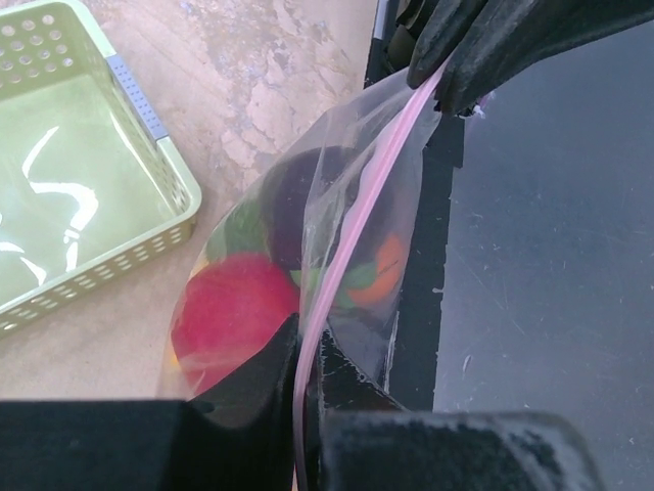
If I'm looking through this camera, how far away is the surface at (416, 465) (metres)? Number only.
0.030
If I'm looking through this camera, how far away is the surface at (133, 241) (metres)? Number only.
0.311
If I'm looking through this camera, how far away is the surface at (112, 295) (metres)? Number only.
0.367
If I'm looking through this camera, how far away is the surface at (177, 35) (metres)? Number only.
0.456
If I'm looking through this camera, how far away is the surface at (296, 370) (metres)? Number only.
0.098
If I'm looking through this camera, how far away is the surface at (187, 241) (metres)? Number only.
0.394
